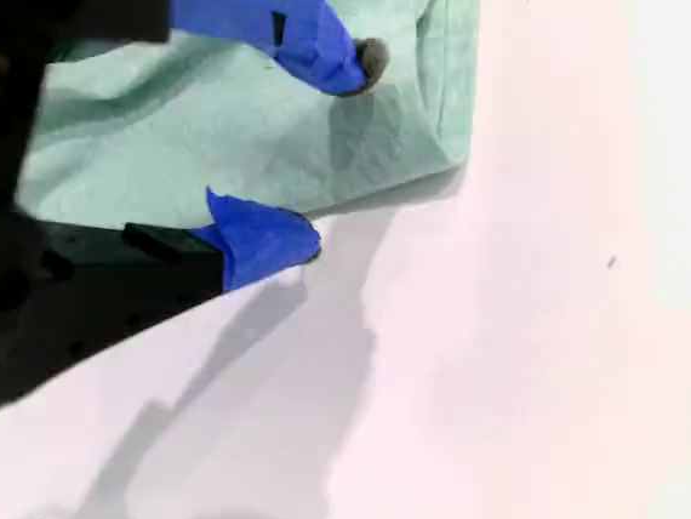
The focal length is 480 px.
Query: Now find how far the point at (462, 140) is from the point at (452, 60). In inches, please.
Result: 1 inch
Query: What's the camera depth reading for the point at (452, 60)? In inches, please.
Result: 6 inches
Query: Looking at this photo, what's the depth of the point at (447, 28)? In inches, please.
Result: 6 inches
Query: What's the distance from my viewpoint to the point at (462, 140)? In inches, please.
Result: 6 inches
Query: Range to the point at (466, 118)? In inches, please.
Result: 6 inches
